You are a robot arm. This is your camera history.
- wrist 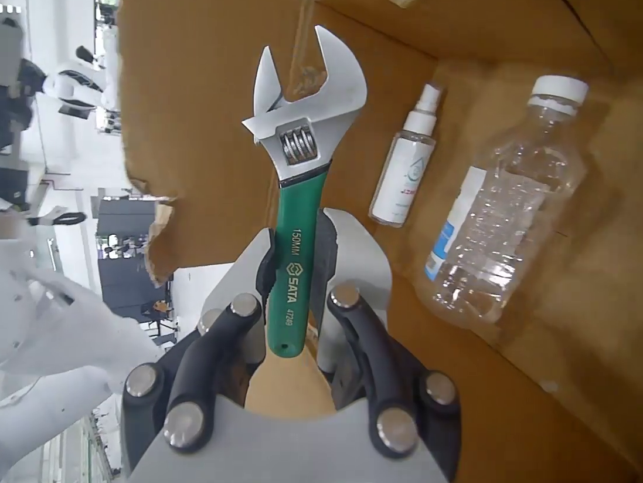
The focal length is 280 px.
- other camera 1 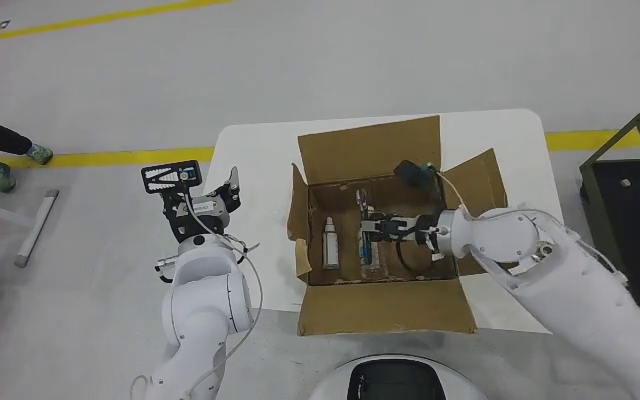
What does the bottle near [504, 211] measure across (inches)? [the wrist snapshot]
The estimated width of the bottle near [504, 211] is 2.6 inches.
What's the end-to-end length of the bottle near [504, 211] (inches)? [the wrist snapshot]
Based on the photo, the length of the bottle near [504, 211] is estimated at 7.1 inches.
